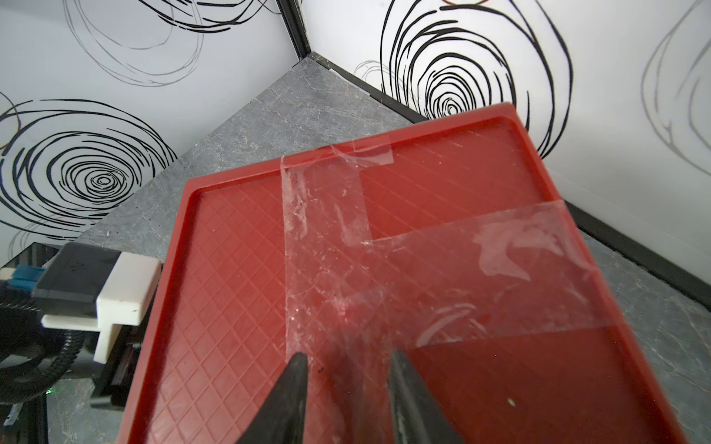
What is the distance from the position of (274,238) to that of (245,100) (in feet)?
2.053

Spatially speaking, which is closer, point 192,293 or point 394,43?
point 192,293

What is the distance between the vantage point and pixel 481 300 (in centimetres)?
9.7

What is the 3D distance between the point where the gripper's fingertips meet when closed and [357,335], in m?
0.010

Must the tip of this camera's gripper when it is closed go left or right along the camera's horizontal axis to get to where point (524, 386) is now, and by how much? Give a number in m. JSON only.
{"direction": "right", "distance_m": 0.060}

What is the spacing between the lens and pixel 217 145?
53.5cm

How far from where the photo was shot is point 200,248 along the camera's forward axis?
0.142m

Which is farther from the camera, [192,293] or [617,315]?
[192,293]

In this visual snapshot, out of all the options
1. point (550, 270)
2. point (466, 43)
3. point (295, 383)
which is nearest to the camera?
point (295, 383)

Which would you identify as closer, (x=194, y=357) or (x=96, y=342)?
(x=194, y=357)

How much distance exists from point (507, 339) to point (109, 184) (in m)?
0.768

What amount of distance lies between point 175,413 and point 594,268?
179mm

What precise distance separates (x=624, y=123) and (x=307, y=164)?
0.332 meters

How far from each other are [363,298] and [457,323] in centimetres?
3.8

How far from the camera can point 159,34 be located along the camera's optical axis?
472 millimetres

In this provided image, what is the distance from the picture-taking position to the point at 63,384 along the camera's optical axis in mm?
378

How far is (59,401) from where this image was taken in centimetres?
36.9

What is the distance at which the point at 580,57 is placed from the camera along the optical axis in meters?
0.250

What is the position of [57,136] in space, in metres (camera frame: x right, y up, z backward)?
(-0.547, 0.148, -0.466)

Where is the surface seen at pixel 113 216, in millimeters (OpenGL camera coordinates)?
(-487, 8, -516)

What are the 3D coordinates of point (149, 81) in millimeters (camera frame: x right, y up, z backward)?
(-402, 262, -502)

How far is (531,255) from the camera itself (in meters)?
0.099

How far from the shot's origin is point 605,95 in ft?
0.830

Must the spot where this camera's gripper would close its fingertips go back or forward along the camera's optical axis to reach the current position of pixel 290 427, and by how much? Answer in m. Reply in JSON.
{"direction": "back", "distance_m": 0.025}

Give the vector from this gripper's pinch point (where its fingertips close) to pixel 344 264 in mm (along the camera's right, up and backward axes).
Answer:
(-2, 32, -20)

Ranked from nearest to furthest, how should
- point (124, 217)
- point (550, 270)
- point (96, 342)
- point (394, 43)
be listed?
1. point (550, 270)
2. point (96, 342)
3. point (394, 43)
4. point (124, 217)

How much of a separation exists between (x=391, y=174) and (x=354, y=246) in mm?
41
